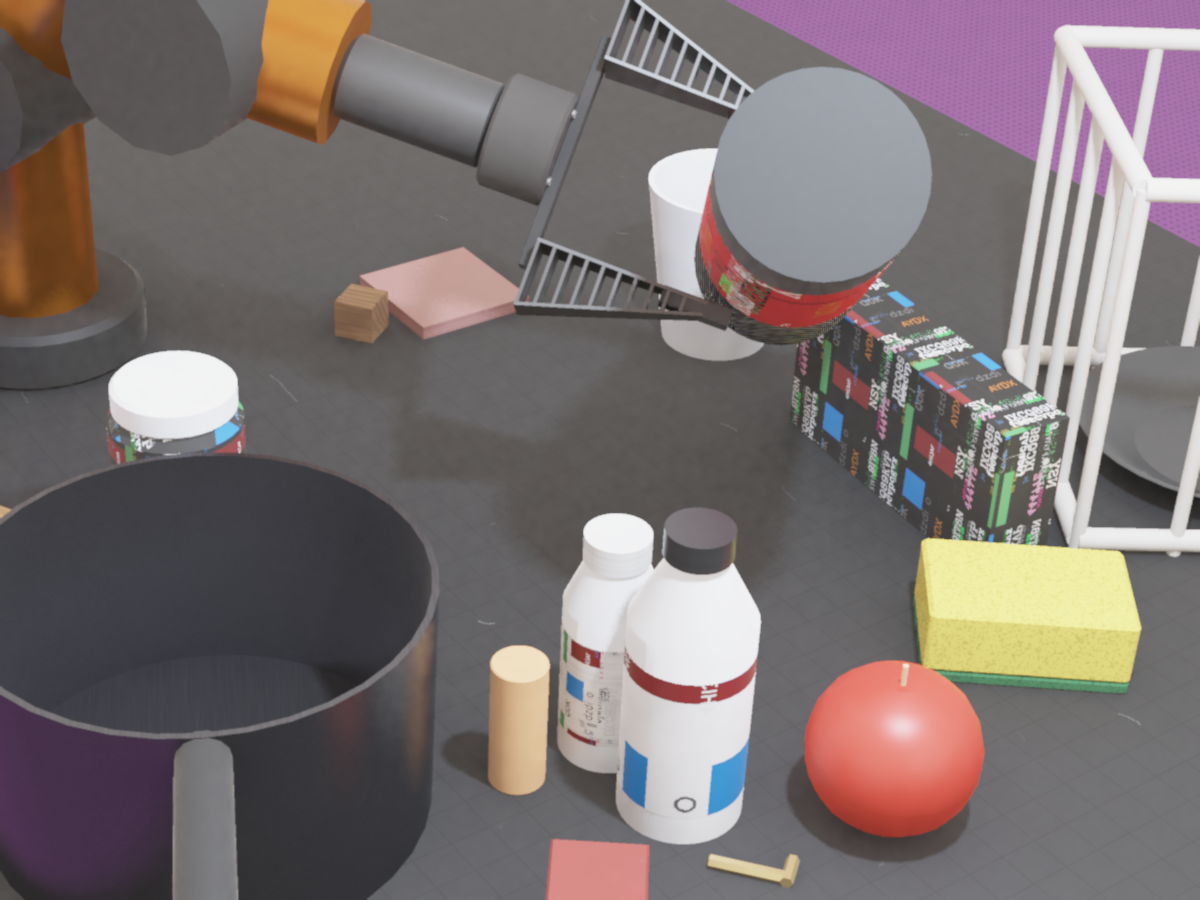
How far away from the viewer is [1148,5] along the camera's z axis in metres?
3.570

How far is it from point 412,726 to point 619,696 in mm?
109

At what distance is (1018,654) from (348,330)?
18.42 inches

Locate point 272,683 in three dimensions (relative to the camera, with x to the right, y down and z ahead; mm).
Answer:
(-154, 109, 1040)

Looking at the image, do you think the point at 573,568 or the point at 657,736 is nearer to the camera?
the point at 657,736

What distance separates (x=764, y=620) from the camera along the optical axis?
3.624ft

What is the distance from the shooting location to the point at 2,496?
45.97 inches

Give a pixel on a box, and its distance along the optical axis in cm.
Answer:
(931, 423), 114.3 cm

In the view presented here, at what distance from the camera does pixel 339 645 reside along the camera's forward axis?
1037 millimetres

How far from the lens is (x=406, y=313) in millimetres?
1335

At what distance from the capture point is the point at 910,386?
1.151 m

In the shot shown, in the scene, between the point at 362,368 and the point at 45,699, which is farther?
the point at 362,368

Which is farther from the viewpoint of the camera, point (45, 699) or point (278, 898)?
point (45, 699)

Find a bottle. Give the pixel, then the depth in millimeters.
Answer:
(809,202), 896 millimeters

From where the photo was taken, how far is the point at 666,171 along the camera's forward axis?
1313 mm

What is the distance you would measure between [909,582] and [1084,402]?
0.627 ft

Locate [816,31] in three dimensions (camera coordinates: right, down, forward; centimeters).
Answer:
(33.3, -64.5, 341.6)

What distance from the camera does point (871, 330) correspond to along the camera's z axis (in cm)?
117.3

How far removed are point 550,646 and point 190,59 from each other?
0.326 meters
